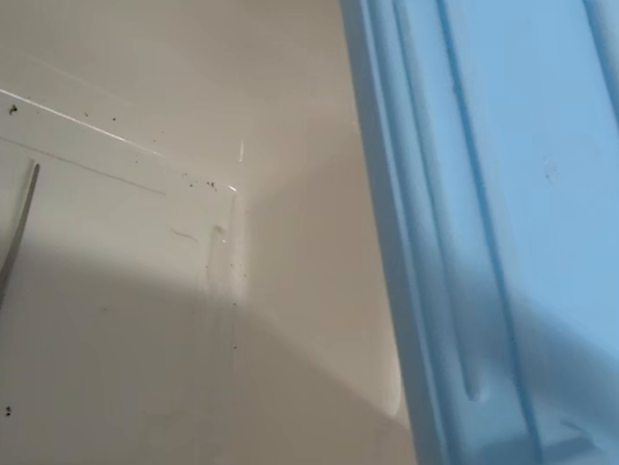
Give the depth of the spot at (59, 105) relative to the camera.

About 36.2 centimetres.

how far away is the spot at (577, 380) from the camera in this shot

About 10.1 centimetres.

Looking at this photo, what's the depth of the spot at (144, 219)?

About 38.6 centimetres.

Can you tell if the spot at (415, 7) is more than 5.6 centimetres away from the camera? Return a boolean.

True

